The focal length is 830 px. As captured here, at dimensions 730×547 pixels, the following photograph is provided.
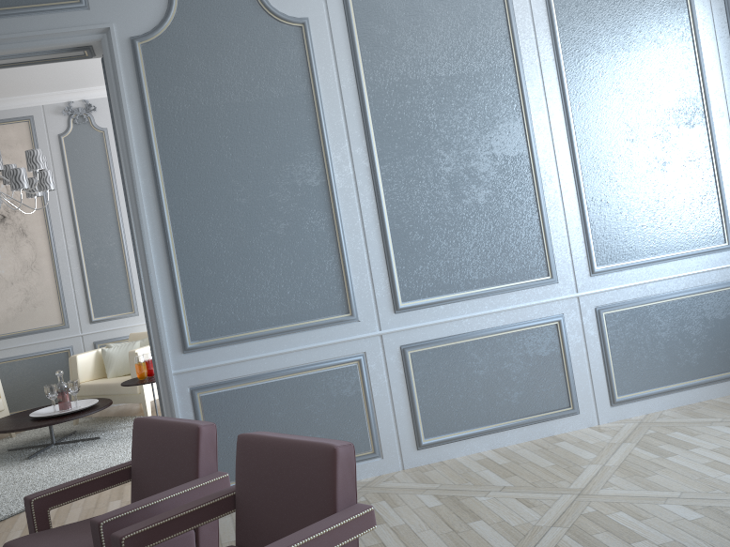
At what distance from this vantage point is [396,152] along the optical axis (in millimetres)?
3967

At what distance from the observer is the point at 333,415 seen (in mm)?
3915

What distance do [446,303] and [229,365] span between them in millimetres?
1073

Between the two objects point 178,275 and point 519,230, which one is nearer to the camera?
point 178,275

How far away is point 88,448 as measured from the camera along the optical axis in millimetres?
5576

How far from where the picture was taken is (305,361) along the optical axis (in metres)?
3.88

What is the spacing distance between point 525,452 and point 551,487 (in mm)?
528

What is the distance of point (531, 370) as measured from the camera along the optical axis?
414cm

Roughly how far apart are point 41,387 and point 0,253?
1.18m

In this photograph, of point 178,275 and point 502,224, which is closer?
point 178,275

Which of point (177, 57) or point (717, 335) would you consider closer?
point (177, 57)

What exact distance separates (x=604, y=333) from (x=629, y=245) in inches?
18.4

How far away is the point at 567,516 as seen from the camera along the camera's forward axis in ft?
10.2

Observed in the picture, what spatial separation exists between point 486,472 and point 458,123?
5.39ft

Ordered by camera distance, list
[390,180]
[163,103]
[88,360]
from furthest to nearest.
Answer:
[88,360], [390,180], [163,103]

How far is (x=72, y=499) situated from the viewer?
2.82 meters

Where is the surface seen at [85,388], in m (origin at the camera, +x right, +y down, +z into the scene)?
(-2.15, 0.89, 6.39)

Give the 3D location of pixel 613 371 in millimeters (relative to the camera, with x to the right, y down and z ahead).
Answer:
(1250, 489, 4250)

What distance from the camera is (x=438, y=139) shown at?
401 cm

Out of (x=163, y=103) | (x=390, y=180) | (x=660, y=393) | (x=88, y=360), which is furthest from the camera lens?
(x=88, y=360)

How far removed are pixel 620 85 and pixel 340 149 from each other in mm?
1495

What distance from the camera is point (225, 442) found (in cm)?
380

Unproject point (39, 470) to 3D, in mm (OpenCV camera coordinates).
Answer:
(-2018, 1224, 5153)
